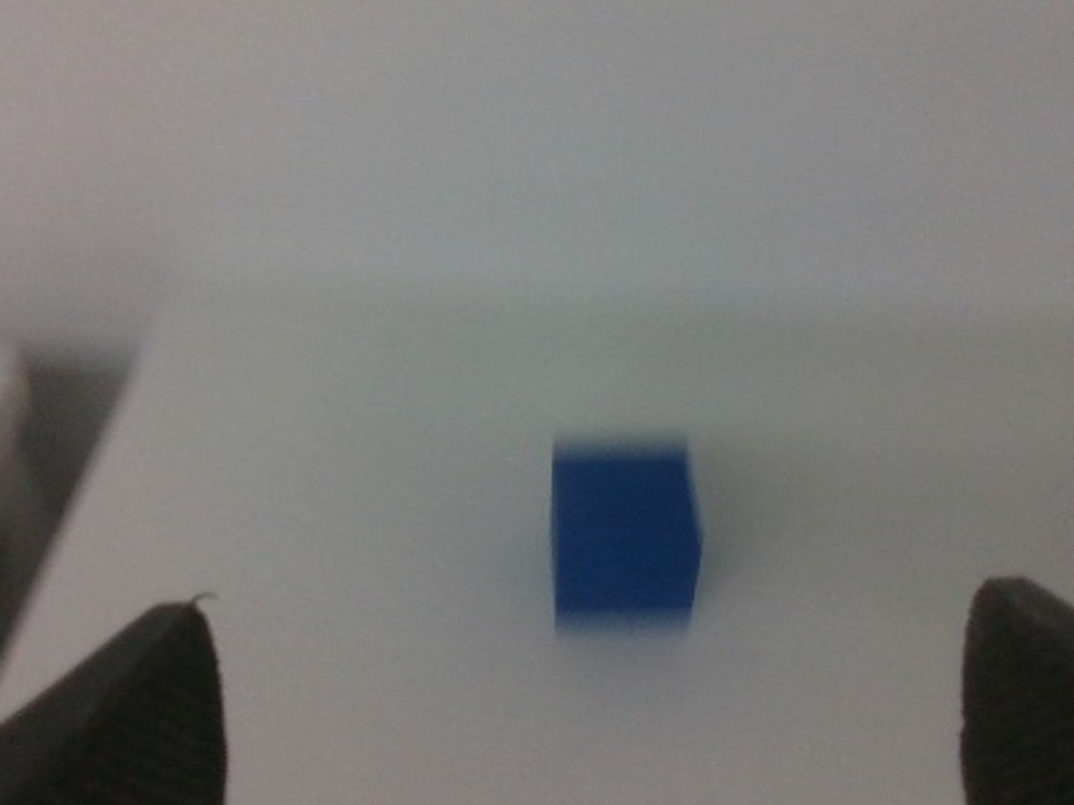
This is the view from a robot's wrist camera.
Q1. how wide would u say the blue cube is
Measure in mm. A rough figure will do. Format: JSON
A1. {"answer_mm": 50}

Q2. Estimate the distance between the camera and the blue cube. Measure in mm. A rough figure will do. Format: JSON
A2. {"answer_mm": 415}

